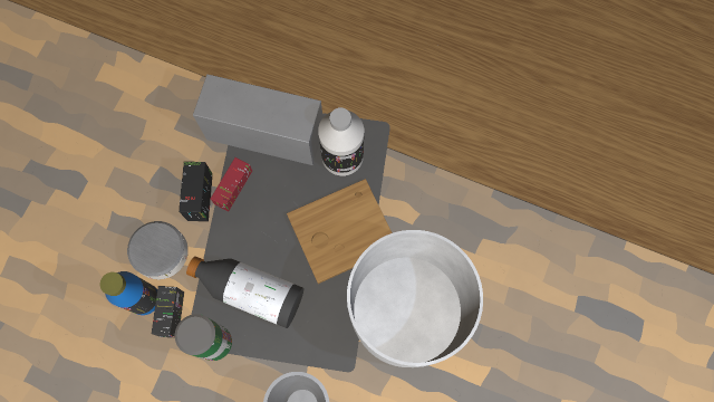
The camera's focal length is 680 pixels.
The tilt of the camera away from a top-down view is 16 deg.
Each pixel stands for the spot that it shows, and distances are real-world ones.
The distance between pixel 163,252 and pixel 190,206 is 81mm.
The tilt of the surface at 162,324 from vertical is 90 deg.
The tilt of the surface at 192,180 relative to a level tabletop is 0 deg.
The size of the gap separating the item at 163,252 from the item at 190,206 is 20mm.
